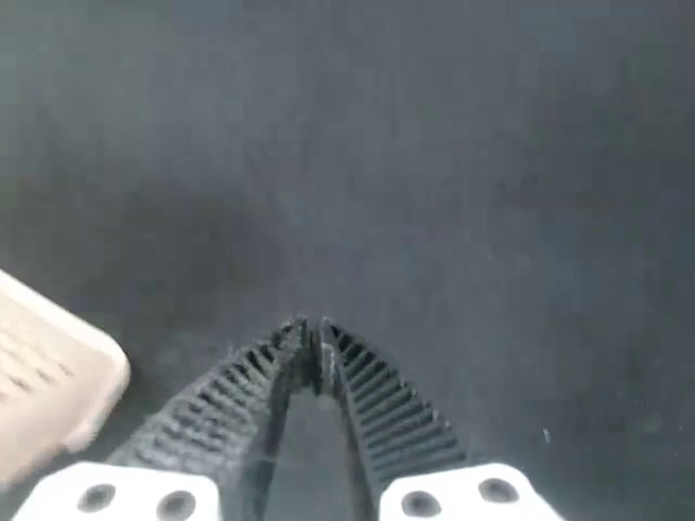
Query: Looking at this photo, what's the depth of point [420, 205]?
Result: Maybe 29.1 cm.
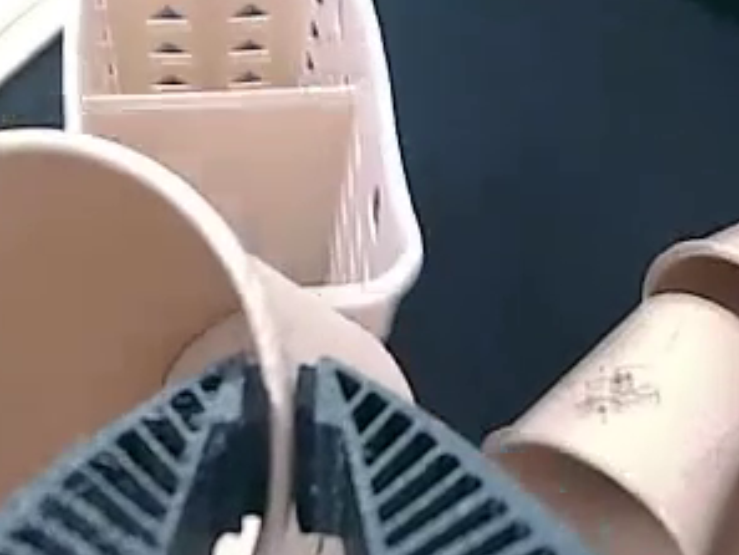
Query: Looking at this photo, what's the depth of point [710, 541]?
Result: Maybe 34.2 cm.
